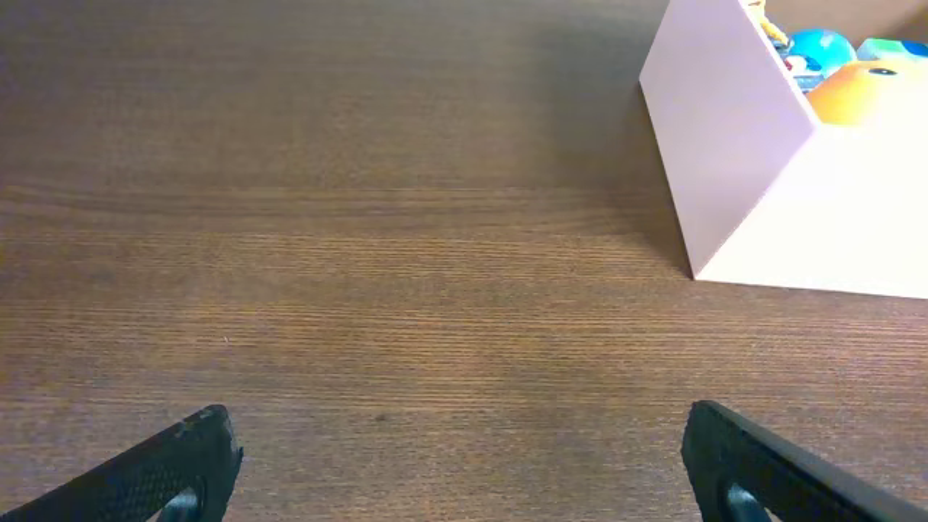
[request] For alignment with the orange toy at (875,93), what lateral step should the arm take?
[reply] right: 172 millimetres
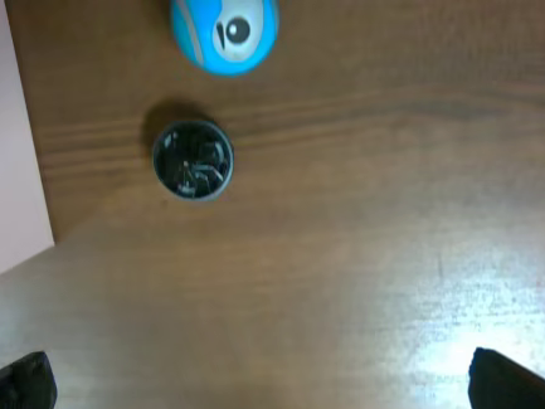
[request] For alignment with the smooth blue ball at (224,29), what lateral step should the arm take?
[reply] left: 14 millimetres
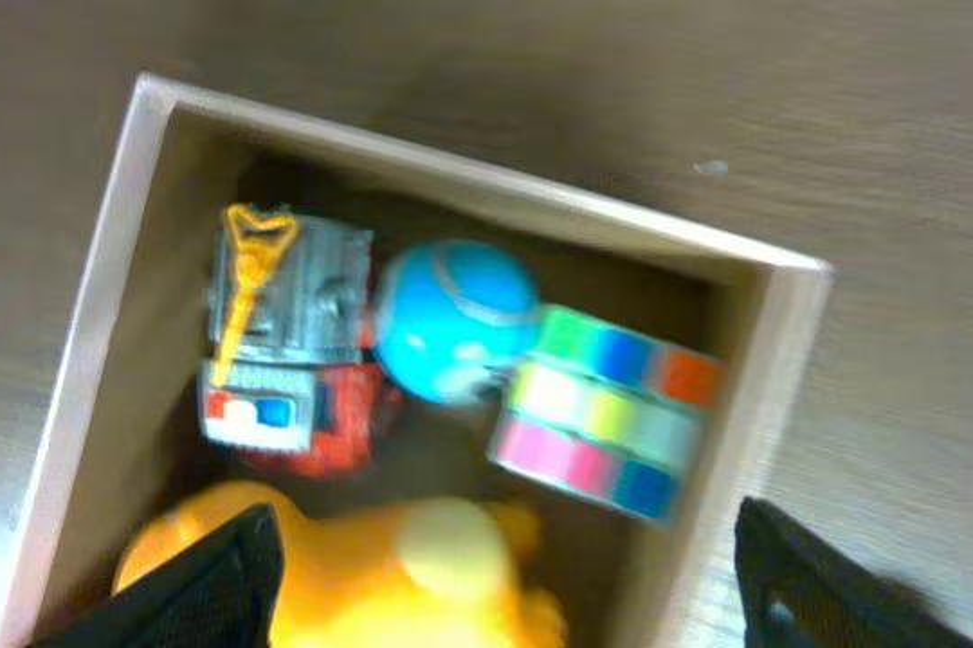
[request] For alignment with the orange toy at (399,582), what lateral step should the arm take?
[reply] left: 29 millimetres
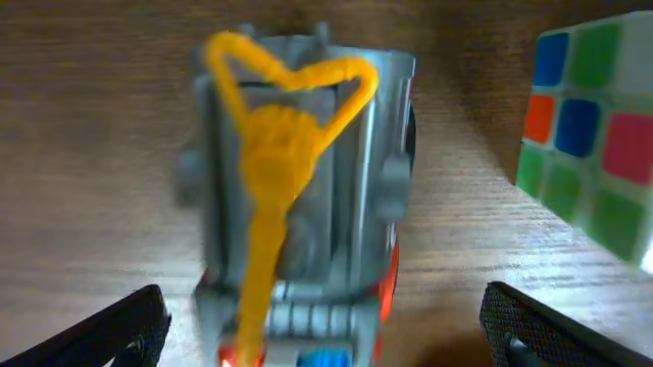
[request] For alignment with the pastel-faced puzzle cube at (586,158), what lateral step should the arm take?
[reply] right: 69 millimetres
